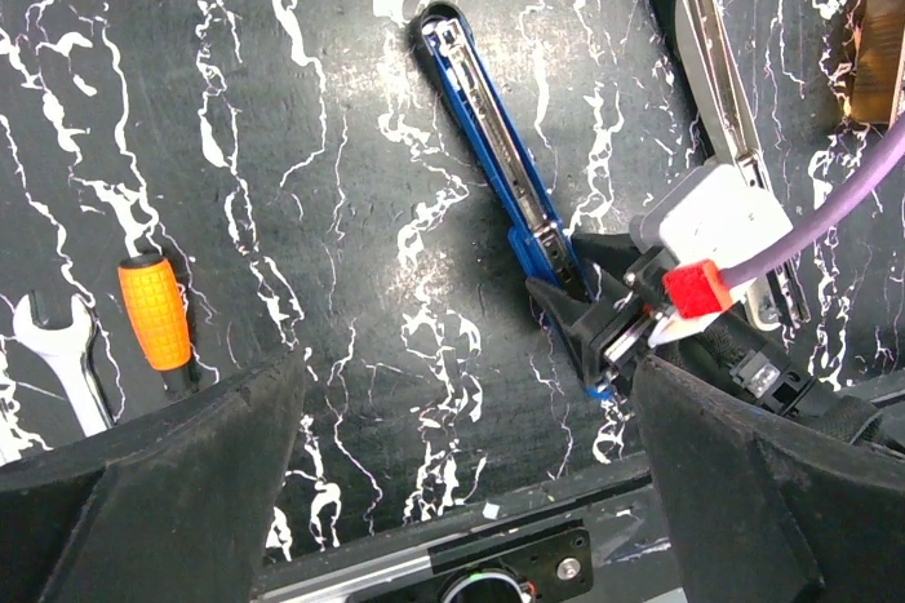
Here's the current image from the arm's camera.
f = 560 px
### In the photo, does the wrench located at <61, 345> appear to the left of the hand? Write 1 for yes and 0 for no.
1

